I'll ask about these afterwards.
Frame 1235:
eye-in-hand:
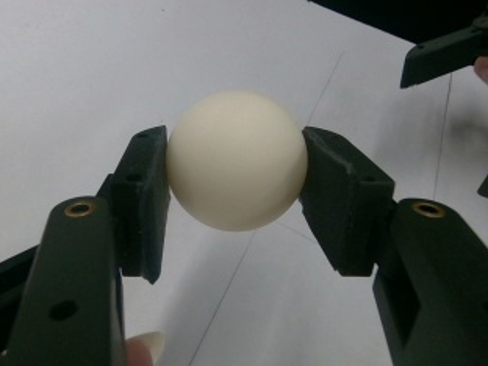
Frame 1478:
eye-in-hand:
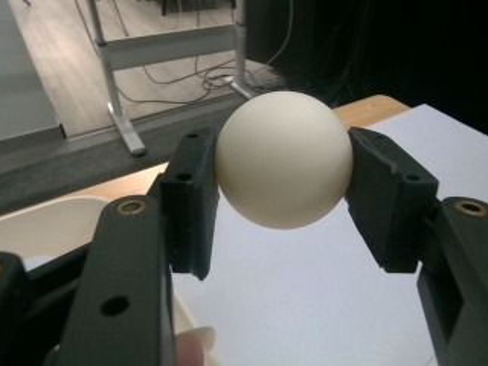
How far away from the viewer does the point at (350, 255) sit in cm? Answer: Close to 36.5 cm.
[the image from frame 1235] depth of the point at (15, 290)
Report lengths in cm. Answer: It's roughly 6.3 cm from the lens.
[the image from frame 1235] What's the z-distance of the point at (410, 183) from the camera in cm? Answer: That's 23.2 cm.
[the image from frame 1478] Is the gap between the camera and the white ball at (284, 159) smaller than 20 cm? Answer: yes
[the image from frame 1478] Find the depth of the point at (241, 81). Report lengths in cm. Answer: I'd estimate 219.5 cm.
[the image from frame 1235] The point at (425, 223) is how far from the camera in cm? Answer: Close to 7.3 cm.
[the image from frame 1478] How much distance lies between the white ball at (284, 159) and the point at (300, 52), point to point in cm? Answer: Best guess: 205.4 cm.
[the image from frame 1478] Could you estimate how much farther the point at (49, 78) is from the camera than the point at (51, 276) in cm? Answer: 225.5 cm behind.
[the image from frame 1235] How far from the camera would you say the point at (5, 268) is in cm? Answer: Somewhere near 6.6 cm.
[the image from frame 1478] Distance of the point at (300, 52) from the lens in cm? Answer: Close to 196.7 cm.
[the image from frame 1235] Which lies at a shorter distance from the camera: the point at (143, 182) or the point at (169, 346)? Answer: Pretty sure it's the point at (143, 182).
